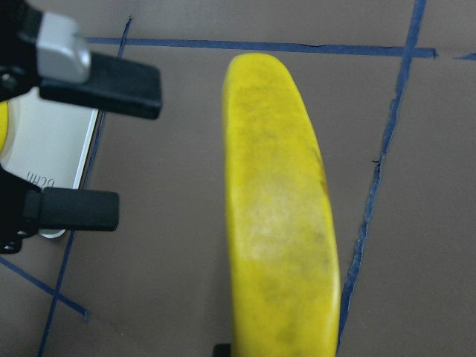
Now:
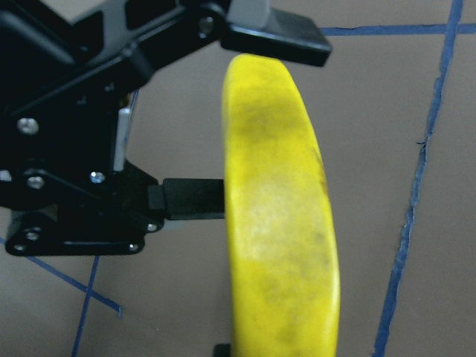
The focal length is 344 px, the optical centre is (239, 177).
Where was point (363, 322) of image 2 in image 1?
hidden
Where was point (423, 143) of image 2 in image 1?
[378, 162]
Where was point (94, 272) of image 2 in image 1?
[61, 276]
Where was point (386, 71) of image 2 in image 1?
[346, 89]
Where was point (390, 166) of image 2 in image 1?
[346, 182]
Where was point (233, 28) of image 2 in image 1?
moved
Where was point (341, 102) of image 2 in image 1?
hidden
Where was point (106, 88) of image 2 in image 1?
moved
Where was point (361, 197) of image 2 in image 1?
hidden
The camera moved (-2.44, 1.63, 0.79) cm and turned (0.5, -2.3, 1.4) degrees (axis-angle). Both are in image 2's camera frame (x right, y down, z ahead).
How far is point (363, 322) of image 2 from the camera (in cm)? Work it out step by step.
Same point in image 1: hidden, so can't triangulate
Depth by eye ≈ 32.7 cm
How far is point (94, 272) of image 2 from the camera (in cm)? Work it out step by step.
Same point in image 1: (61, 276)
Lens distortion: small
Corrected for the turn = (61, 276) rotated by (-0.5, 2.3, -1.4) degrees = (80, 281)
Disparity in x = 80 - 94 = -14 px
Pixels from centre = 80 - 239 = -159 px
Depth = (focal length × move right - pixels from centre × move ahead) / disparity = (344 × (-2.44) - (-159) × 0.79) / (-14) = (-839.36 - (-125.61)) / (-14) = -713.75 / (-14) = 51.0 cm
